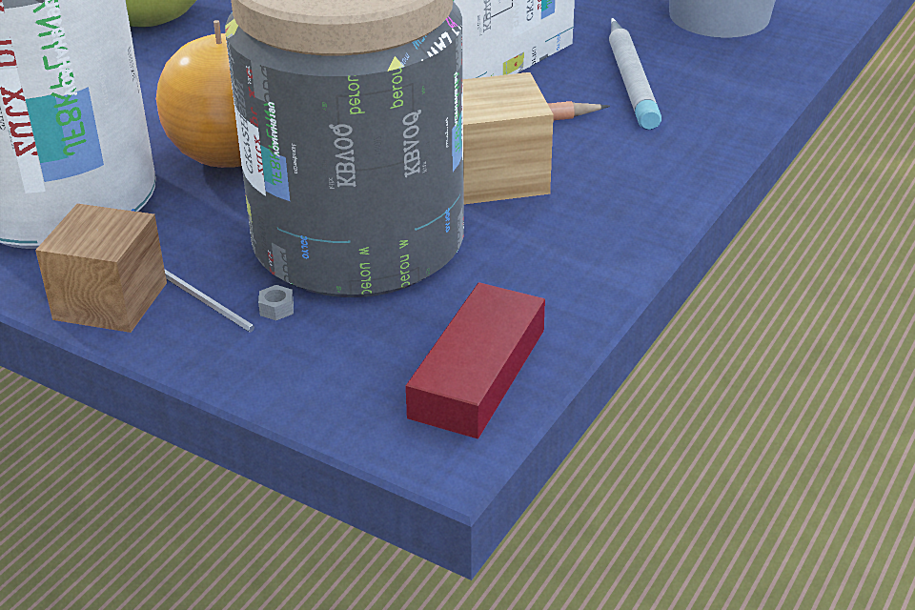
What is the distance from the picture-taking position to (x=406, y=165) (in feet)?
1.60

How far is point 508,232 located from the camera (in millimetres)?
561

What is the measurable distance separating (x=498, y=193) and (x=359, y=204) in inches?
4.07

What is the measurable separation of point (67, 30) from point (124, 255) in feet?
0.29

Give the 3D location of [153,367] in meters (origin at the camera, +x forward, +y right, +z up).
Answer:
(0.492, -0.113, -0.023)

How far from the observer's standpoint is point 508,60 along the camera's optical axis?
0.67 m

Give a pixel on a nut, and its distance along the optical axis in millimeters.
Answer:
[275,302], 512 millimeters

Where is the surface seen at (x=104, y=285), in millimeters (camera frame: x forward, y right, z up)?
(497, -133, 7)

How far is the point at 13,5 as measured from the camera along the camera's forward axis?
1.588ft

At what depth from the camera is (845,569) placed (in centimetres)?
138.2

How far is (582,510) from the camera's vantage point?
145.3 cm

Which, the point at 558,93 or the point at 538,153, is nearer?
the point at 538,153

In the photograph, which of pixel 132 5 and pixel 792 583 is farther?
pixel 792 583

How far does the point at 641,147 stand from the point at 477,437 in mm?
214

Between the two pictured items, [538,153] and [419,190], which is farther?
[538,153]

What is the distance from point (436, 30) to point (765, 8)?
292mm

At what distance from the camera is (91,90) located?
51.9cm

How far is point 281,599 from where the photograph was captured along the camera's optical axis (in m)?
1.36
